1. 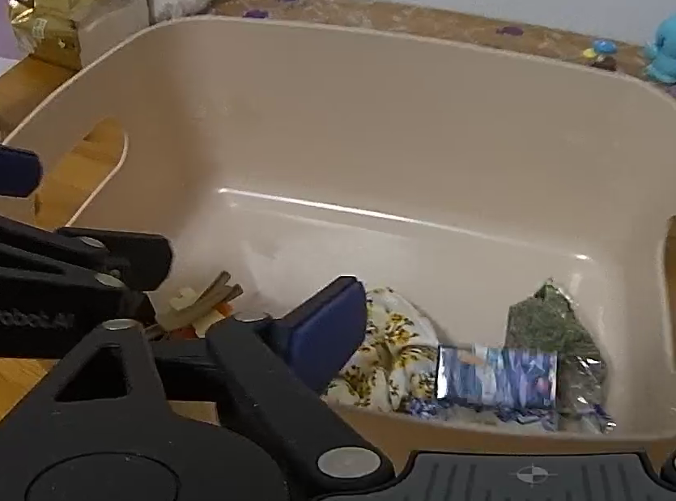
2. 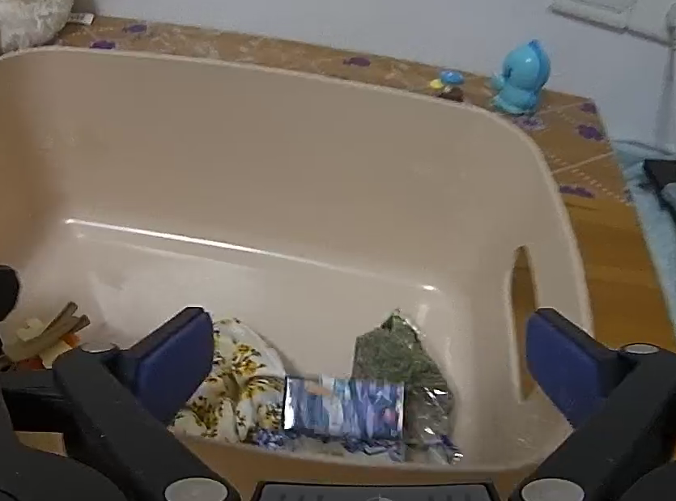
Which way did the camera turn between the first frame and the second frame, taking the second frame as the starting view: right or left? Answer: left
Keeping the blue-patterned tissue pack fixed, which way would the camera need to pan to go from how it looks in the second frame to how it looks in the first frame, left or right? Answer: left
